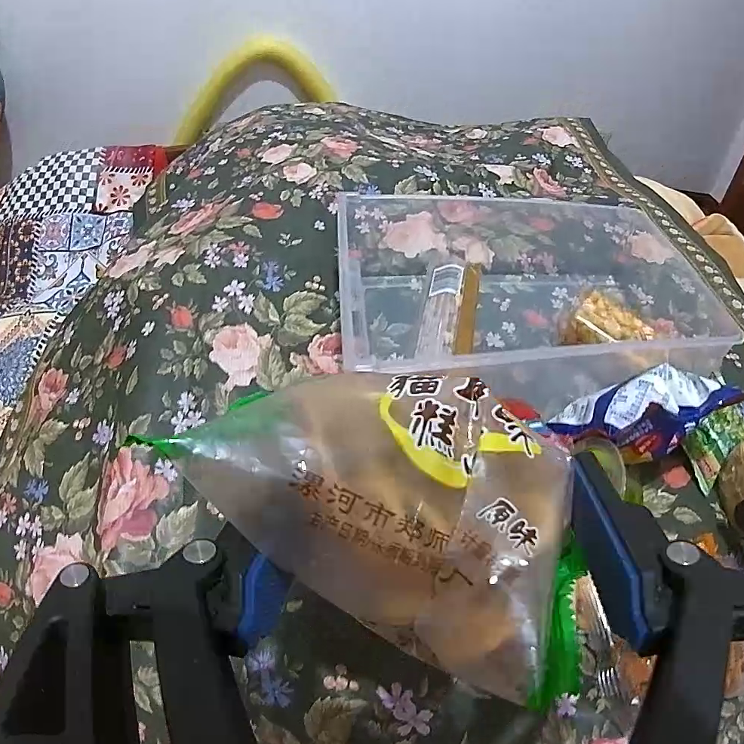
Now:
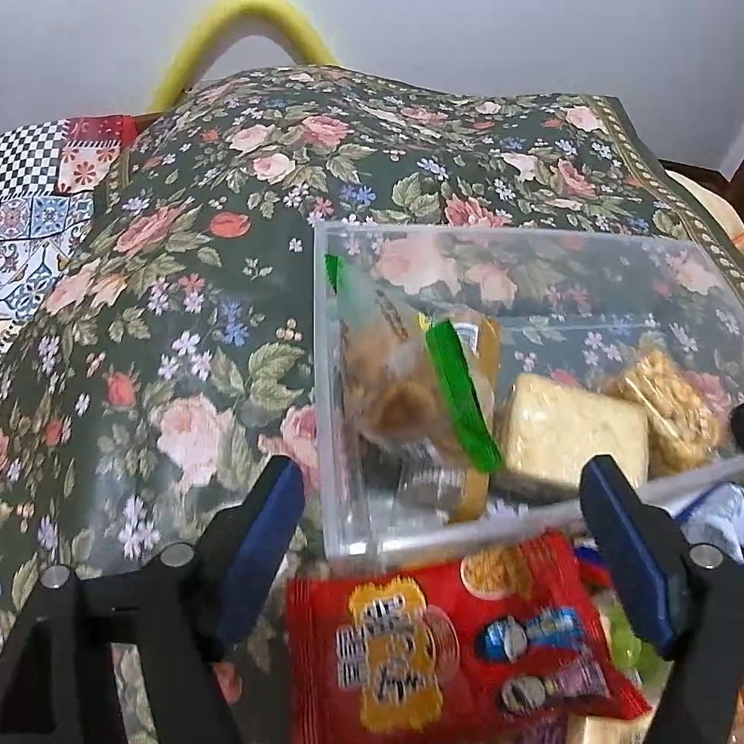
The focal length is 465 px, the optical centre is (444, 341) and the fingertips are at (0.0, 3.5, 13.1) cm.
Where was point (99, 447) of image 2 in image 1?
[161, 356]
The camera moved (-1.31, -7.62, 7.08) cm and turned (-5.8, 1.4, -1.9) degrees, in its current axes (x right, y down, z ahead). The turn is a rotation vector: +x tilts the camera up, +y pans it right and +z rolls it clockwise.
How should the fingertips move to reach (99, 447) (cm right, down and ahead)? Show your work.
Same point in image 1: (161, 356)
Lens distortion: too large to triangulate
Estimated depth ≈ 18.2 cm
Right of the camera ≈ -17.4 cm
Down from the camera ≈ 5.4 cm
Offset = (right, down, depth) − fingertips = (-17.4, 5.4, 18.2) − (0.0, 3.5, 13.1) = (-17.4, 1.9, 5.1) cm
Between the fingers? no
